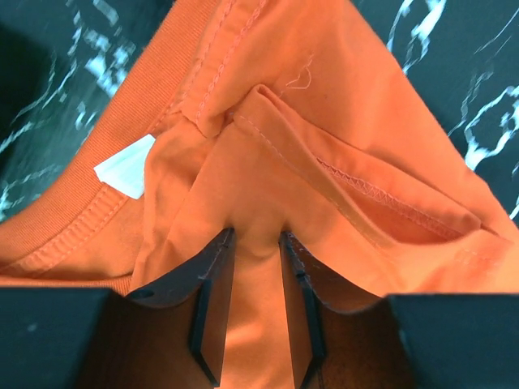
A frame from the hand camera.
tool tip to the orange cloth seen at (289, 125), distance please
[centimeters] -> approx. 5.4 centimetres
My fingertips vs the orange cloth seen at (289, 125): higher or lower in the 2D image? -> lower
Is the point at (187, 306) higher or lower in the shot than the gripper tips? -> lower
